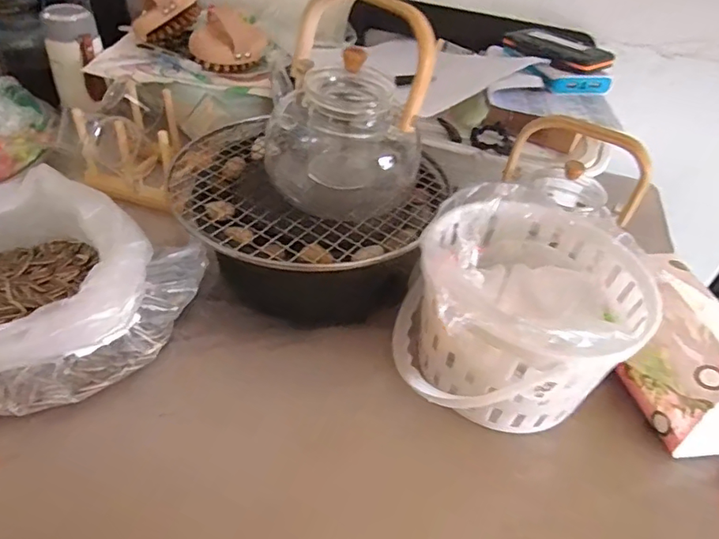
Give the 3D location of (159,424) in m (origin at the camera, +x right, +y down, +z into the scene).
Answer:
(-0.151, 0.117, 0.378)

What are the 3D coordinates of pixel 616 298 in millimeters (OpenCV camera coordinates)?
(220, 25, 427)

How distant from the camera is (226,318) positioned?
483 mm

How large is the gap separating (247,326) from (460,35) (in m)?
1.002

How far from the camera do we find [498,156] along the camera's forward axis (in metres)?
0.565

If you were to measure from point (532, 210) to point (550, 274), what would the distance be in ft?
0.199

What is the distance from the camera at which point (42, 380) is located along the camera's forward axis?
1.242 feet

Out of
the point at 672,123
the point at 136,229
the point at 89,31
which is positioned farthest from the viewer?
the point at 672,123

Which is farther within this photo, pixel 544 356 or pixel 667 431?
pixel 667 431

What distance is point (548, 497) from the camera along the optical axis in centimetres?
38.3

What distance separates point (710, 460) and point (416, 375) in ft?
0.847

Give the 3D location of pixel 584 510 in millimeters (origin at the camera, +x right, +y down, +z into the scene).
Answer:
(168, 181, 374)

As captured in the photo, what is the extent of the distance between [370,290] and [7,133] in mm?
427

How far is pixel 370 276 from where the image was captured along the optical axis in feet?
1.599

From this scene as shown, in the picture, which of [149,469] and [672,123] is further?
[672,123]

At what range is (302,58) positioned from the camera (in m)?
0.436

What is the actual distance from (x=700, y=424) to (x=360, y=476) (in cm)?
26.3

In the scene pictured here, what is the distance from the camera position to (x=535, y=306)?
39.6 centimetres

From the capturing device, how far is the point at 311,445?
38.8cm

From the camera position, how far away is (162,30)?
2.378ft

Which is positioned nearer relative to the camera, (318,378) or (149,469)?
(149,469)

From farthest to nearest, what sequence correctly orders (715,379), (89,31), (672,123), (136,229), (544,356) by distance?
(672,123) > (89,31) > (136,229) > (715,379) > (544,356)

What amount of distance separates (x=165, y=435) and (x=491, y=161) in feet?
1.382
